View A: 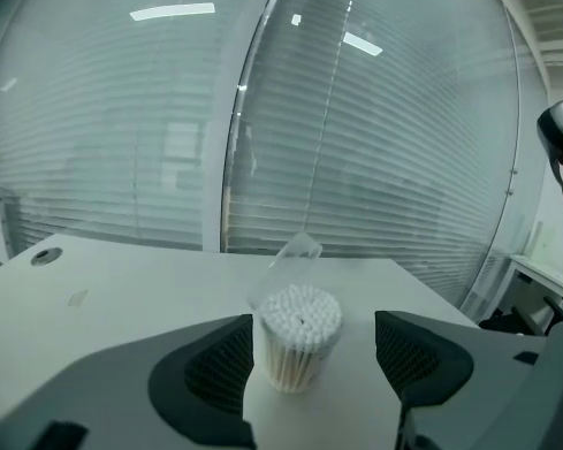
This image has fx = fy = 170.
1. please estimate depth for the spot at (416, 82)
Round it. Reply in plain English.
In camera coordinates, the spot at (416, 82) has a depth of 25 cm.
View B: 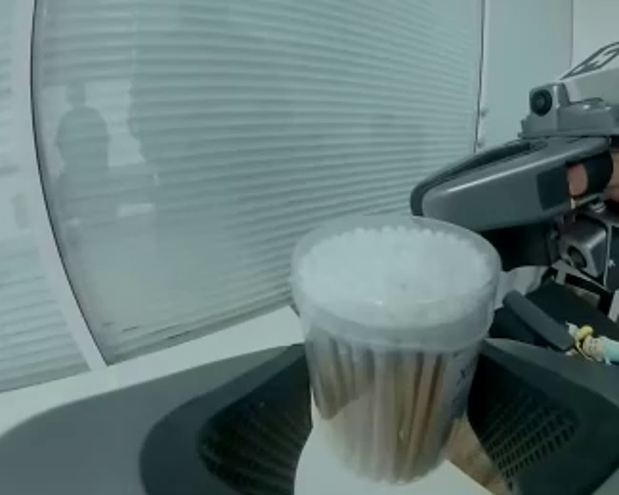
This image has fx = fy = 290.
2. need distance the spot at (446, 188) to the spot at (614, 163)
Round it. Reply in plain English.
The real-world distance between the spot at (446, 188) and the spot at (614, 163) is approximately 9 cm.
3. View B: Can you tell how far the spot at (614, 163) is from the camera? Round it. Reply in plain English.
The spot at (614, 163) sits 9 cm from the camera.
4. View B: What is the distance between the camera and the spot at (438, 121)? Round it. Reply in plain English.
The z-distance from the camera to the spot at (438, 121) is 67 cm.
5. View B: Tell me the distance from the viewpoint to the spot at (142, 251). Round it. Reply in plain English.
Measured from the camera, the spot at (142, 251) is 49 cm away.
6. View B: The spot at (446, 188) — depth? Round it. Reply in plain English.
The spot at (446, 188) is at a depth of 12 cm.
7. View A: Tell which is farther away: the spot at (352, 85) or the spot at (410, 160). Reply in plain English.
Of the spot at (352, 85) and the spot at (410, 160), the camera is farther from the spot at (410, 160).
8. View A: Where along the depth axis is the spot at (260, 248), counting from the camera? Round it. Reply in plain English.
The estimated depth of the spot at (260, 248) from the camera is 33 cm.
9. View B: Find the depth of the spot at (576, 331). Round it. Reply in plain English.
From the look of it, the spot at (576, 331) is 71 cm from the camera.
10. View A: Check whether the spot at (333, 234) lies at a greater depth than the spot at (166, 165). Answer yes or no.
yes
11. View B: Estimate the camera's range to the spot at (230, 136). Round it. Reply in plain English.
The distance from the camera to the spot at (230, 136) is 48 cm.
